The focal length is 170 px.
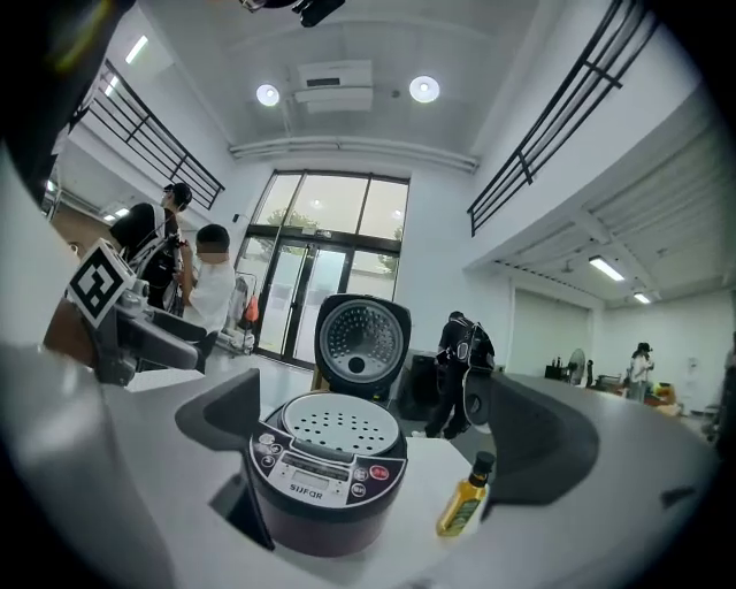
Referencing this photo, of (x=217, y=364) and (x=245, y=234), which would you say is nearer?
(x=217, y=364)

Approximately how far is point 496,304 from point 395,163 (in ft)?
11.574

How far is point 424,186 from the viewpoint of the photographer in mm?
3279

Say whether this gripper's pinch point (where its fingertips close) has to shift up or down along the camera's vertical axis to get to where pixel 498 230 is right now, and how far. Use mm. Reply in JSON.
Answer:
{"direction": "up", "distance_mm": 866}

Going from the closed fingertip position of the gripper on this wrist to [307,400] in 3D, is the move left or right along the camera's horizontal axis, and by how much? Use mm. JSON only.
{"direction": "left", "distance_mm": 130}

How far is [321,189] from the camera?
3.649 metres

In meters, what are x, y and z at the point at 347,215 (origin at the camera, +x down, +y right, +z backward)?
(-1.584, -0.441, -3.474)

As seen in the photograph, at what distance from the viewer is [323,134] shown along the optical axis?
10.003ft

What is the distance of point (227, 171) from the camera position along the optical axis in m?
3.283

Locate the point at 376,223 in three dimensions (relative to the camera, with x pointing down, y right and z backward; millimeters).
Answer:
(-1377, 158, -3421)

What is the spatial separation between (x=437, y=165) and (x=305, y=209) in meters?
3.091

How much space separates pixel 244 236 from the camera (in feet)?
11.118

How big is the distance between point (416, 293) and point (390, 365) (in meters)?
2.582

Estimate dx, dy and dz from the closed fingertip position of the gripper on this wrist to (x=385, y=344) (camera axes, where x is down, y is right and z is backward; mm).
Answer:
(96, 54, -364)

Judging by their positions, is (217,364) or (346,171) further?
(346,171)

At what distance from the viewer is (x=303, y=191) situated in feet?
11.986

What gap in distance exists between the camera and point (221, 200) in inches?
129.75

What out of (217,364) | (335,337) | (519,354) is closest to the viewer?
(335,337)

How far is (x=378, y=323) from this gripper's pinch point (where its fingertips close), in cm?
37.3

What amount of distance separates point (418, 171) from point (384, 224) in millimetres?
1516

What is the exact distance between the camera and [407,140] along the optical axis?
2.896 metres

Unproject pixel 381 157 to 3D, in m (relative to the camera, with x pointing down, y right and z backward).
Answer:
(-2.969, 0.273, -3.294)

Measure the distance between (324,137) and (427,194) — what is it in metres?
2.556

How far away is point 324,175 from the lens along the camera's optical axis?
373.5 cm

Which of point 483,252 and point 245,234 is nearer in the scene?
point 483,252

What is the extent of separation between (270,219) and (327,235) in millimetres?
1527

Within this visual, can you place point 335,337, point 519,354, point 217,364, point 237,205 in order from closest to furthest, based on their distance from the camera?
1. point 335,337
2. point 217,364
3. point 519,354
4. point 237,205
